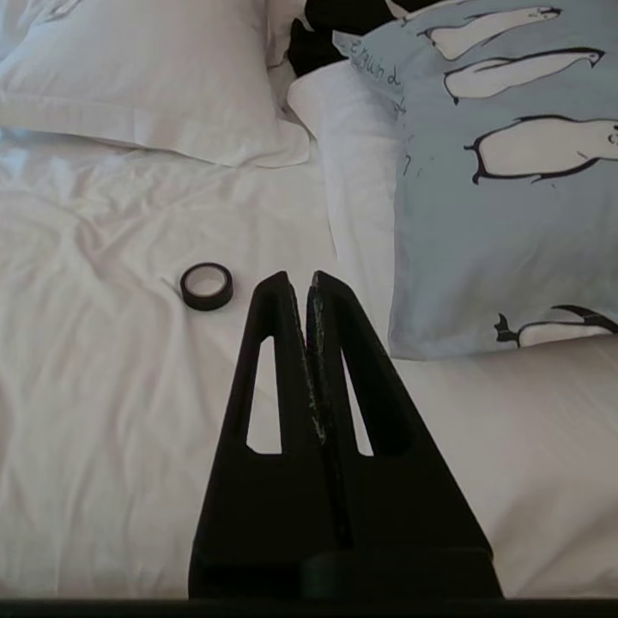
1. How far does the camera sit from the small black tape roll?
1) 37.3 cm
2) 56.8 cm
3) 16.1 cm
4) 24.5 cm
2) 56.8 cm
2. Please tell me the depth of the penguin pillow as seen from the camera.
1) 21.2 cm
2) 12.1 cm
3) 37.0 cm
4) 7.0 cm
3) 37.0 cm
3. Hey, how wide's the small black tape roll?
1) 11.6 cm
2) 5.6 cm
2) 5.6 cm
